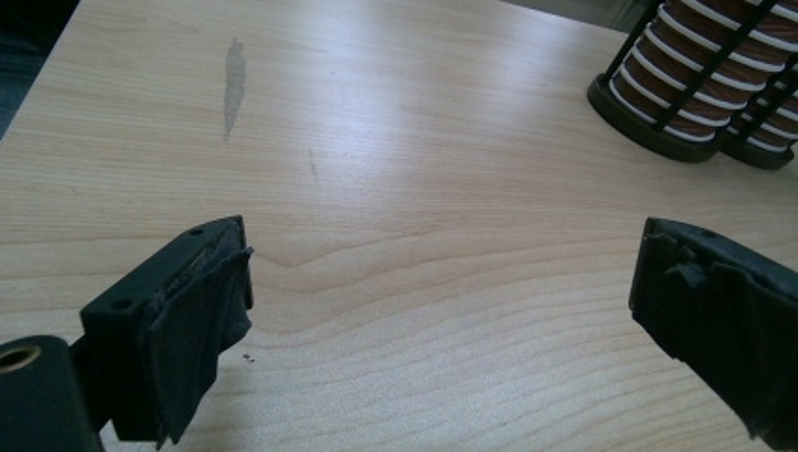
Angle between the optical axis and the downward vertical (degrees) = 46
